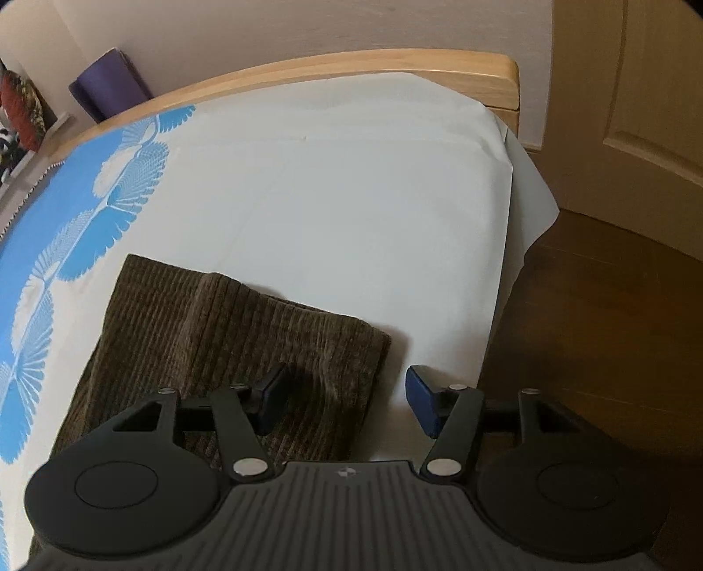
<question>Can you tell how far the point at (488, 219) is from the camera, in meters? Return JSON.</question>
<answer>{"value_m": 0.212}</answer>
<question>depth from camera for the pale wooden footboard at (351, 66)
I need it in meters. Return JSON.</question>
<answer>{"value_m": 0.323}</answer>
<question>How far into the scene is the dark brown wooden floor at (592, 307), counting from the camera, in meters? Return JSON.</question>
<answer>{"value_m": 0.556}</answer>
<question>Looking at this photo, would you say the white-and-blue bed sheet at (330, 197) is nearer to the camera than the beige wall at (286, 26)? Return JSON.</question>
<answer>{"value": true}</answer>
